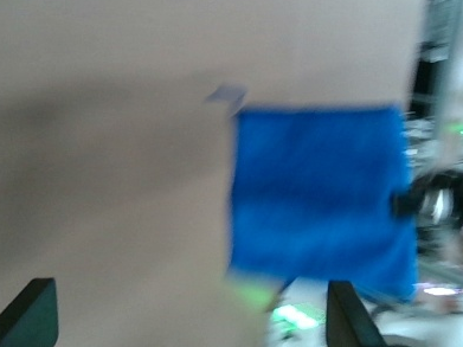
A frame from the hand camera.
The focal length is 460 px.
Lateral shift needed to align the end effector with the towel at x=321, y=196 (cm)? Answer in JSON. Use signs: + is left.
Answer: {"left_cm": -9.2}
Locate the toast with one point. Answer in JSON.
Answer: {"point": null}
